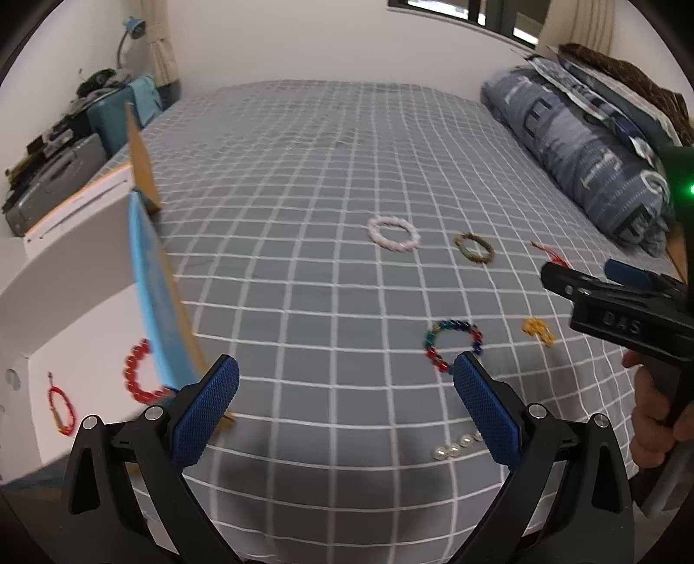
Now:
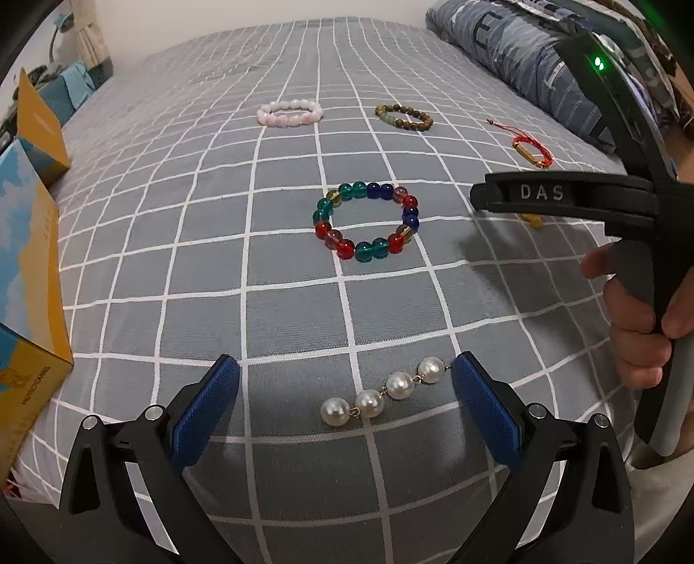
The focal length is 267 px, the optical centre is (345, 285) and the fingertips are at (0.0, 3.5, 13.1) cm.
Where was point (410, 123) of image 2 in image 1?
[479, 256]
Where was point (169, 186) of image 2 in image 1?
[312, 292]
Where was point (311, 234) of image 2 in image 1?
[424, 355]
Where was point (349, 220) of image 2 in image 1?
[444, 345]
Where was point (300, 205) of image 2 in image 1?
[416, 332]
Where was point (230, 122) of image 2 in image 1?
[344, 228]
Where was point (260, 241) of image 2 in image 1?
[394, 357]
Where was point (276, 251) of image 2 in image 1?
[405, 365]
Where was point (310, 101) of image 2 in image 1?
[407, 220]
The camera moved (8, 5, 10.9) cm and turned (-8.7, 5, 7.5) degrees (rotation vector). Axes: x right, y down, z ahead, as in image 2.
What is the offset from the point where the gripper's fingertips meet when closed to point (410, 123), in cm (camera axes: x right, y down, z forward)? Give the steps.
Match in image 1: (479, 256)
Lens distortion: too large to triangulate
Depth by eye ≈ 22.2 cm
Right of the camera ≈ 6.5 cm
Down from the camera ≈ -15.9 cm
From the fingertips = (right, down, depth) − fingertips = (6.5, -15.9, 22.2) − (0.0, 3.5, 13.1) = (6.5, -19.4, 9.1) cm
Would closing now pinch that exact spot? no
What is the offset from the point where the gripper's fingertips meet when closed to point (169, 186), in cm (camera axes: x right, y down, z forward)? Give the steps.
Match in image 1: (312, 292)
Lens distortion: too large to triangulate
Depth by eye ≈ 16.9 cm
Right of the camera ≈ -14.0 cm
Down from the camera ≈ -7.8 cm
From the fingertips = (right, down, depth) − fingertips = (-14.0, -7.8, 16.9) − (0.0, 3.5, 13.1) = (-14.0, -11.3, 3.8) cm
Would closing now pinch that exact spot? no
